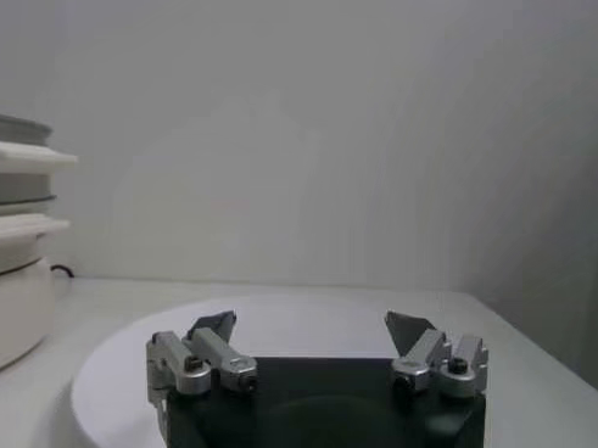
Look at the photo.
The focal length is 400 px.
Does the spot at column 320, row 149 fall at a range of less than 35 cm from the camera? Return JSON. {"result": false}
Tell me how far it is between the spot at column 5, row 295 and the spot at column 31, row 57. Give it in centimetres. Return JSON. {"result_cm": 47.2}
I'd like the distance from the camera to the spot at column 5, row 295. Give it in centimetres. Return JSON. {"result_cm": 32.8}
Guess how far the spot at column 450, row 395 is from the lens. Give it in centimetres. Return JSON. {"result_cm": 14.1}
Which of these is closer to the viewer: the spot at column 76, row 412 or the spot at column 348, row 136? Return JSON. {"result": "spot at column 76, row 412"}
